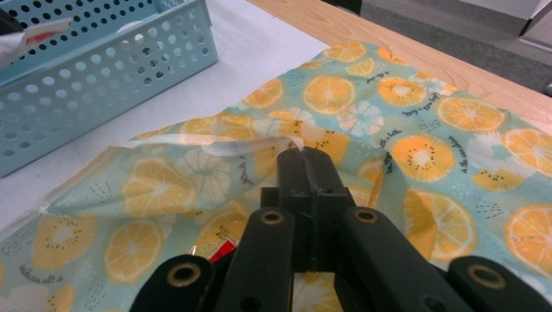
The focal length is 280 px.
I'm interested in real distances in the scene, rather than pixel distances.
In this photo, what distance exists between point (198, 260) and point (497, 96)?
0.337m

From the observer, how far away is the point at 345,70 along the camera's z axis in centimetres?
29.8

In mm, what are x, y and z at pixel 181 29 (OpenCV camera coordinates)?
(-98, -132, 294)

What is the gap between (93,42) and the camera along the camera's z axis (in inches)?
16.64

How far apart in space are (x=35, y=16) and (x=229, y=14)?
253mm

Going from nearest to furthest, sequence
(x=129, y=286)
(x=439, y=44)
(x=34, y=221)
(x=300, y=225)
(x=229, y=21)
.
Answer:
(x=300, y=225) < (x=129, y=286) < (x=34, y=221) < (x=229, y=21) < (x=439, y=44)

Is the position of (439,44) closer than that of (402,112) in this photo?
No

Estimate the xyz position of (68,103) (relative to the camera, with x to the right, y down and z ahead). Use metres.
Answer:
(-0.202, -0.051, 0.274)

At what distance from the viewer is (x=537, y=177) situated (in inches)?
8.04

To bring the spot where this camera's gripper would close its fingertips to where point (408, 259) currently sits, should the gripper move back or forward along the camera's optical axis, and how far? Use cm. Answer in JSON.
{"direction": "back", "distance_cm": 5.5}

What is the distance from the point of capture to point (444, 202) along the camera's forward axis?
204 mm

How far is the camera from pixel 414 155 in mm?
231

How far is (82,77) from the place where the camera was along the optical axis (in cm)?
26.6

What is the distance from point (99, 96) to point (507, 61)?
1466 millimetres

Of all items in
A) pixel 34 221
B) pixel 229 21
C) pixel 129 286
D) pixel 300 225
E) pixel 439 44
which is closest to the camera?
pixel 300 225

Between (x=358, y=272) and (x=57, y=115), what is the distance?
322 millimetres

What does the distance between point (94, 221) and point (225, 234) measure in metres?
0.120

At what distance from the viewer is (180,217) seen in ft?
0.745

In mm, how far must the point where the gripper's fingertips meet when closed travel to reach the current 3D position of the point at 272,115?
176

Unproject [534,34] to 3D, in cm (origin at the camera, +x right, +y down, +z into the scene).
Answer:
(111.7, -52.3, 121.6)

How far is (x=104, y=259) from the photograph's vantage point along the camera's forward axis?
219mm

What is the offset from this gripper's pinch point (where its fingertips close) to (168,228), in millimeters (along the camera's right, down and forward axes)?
(-94, 52, 113)

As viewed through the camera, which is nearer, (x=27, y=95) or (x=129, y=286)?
(x=129, y=286)

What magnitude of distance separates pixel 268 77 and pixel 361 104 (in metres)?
0.112

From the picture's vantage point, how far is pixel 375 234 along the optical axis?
65mm

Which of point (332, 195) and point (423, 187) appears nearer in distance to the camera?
point (332, 195)

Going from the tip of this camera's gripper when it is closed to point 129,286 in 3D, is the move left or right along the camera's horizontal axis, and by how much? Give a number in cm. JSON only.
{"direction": "left", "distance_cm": 11.4}
